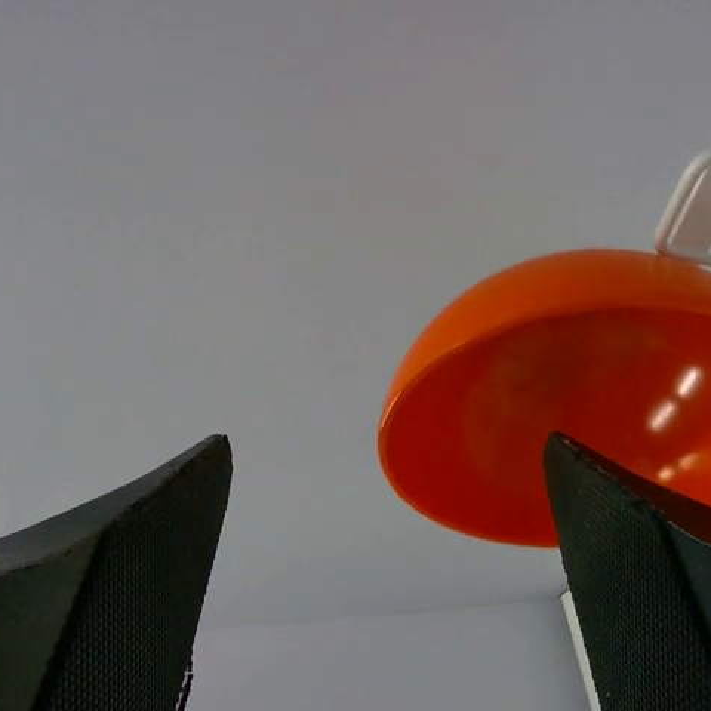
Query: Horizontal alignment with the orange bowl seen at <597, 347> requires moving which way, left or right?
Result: right
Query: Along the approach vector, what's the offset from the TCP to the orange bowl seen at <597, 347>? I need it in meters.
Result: 0.030
